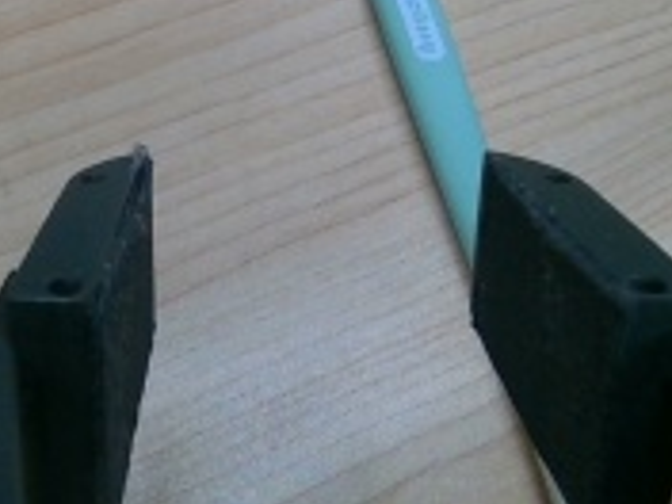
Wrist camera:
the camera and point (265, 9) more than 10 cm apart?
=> Yes
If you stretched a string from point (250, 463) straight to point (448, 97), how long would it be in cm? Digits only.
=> 8.7
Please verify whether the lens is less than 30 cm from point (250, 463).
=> Yes
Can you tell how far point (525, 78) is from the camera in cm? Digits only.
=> 19.4
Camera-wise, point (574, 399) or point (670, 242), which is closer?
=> point (574, 399)
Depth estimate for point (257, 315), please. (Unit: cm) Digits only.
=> 15.9
